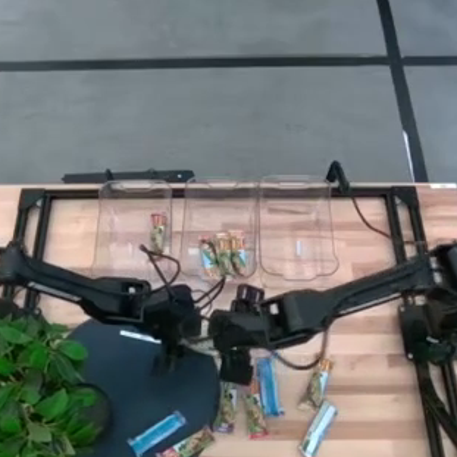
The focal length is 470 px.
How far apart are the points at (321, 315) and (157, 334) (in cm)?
33.4
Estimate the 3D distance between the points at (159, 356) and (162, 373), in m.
0.04
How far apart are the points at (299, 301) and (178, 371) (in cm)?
29.9
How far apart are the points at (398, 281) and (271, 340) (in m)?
0.21
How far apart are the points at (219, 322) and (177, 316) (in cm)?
8.8
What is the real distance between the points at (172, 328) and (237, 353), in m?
0.13
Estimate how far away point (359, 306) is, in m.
0.69
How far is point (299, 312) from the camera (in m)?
0.71
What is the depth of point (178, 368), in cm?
89.2
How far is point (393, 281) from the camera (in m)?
0.67
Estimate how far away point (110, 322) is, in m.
0.81
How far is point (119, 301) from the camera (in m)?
0.80
